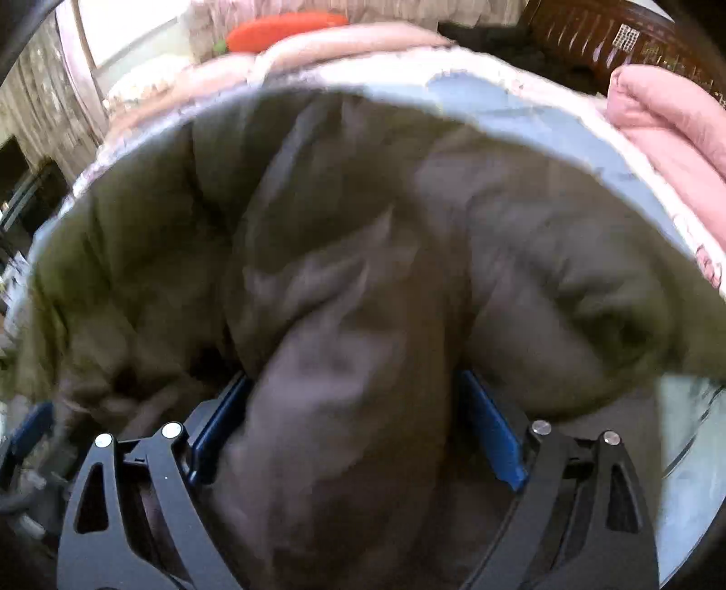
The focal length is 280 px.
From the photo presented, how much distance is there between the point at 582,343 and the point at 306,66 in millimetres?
921

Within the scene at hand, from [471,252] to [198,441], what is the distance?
151mm

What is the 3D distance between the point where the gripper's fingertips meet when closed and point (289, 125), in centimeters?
15.8

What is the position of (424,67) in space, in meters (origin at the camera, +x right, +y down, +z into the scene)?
(0.159, -0.565, 0.503)

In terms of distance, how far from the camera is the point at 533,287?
0.129 m

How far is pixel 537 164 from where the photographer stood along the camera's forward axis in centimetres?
19.0

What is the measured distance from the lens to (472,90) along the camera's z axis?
0.372 m

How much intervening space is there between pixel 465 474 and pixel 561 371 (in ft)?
0.219

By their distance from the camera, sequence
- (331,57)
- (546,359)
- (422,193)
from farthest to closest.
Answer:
(331,57), (422,193), (546,359)

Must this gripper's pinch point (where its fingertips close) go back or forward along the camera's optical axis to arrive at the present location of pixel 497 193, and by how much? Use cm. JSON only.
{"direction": "forward", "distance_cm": 3.6}

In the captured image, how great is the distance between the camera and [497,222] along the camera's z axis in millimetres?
150

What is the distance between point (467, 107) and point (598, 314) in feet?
1.241

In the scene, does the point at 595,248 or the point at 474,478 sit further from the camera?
the point at 595,248

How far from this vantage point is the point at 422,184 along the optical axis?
0.173 metres

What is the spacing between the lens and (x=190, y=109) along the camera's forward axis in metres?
0.590

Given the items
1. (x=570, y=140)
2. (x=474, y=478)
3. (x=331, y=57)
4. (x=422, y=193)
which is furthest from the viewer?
(x=331, y=57)

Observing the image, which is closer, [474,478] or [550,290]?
[474,478]

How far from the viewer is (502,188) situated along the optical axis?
0.168 m

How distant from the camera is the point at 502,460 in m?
0.066

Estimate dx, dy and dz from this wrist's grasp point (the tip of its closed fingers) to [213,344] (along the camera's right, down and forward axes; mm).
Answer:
(-82, -10, 10)

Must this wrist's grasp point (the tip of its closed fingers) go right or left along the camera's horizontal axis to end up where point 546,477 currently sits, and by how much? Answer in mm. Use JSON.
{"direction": "right", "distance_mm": 45}

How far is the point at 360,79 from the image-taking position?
460 millimetres

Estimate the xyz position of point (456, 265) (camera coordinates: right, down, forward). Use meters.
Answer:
(0.049, -0.016, 0.136)

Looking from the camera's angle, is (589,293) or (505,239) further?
(505,239)

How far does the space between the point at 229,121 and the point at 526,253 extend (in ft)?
0.672

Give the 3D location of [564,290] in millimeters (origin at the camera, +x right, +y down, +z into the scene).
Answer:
(110, -3, 121)

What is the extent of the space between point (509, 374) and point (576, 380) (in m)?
0.038
